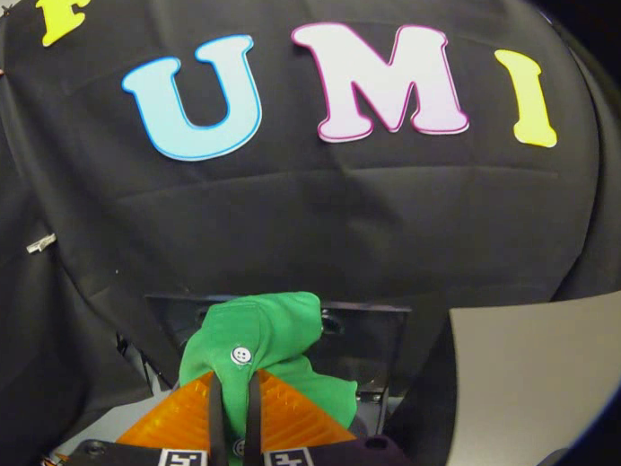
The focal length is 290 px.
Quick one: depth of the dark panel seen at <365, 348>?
34.3cm.
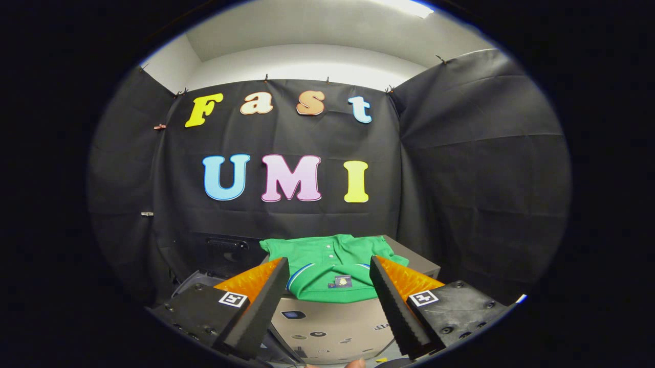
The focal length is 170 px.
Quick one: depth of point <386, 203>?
108.7cm.
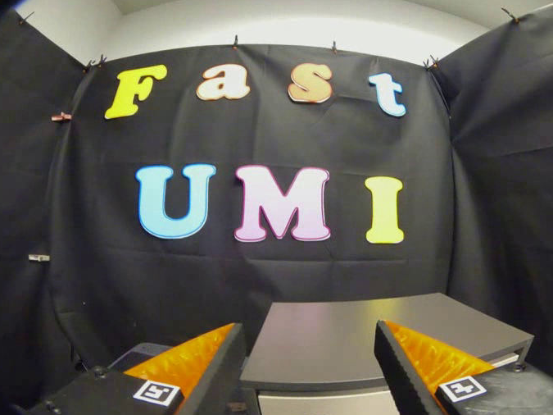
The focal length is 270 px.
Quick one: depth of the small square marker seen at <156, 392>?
6.4cm.
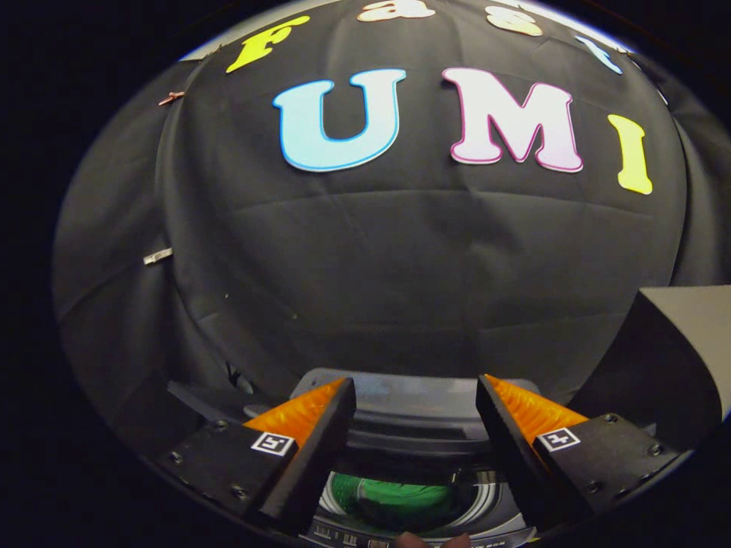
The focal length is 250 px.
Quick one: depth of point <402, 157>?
37.7cm.
